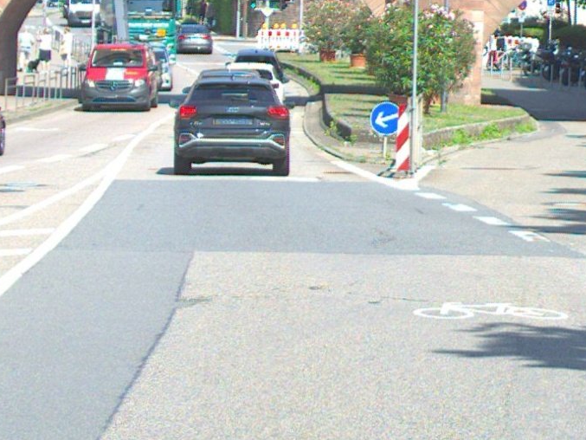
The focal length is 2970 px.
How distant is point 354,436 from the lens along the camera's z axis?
1218 cm

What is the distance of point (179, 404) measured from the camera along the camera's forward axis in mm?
13279

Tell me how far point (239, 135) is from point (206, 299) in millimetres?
25361

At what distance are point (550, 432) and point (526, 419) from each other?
0.48 meters

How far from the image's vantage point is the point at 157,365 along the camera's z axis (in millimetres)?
14994

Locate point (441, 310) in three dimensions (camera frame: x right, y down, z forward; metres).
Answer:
(0.93, 0.56, 18.50)

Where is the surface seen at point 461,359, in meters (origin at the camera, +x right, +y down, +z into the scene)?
(0.88, 0.72, 15.44)

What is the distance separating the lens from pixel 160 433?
12.3 metres

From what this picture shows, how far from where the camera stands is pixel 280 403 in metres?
13.4

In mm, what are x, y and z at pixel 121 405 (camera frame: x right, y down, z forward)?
(-767, 826, 13344)

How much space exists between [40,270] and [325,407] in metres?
8.46

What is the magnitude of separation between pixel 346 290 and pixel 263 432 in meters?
7.71

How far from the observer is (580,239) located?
87.1ft

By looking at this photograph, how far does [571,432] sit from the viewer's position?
12.2m

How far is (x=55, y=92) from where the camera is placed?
261 ft

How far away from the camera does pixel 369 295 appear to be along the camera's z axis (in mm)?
19499
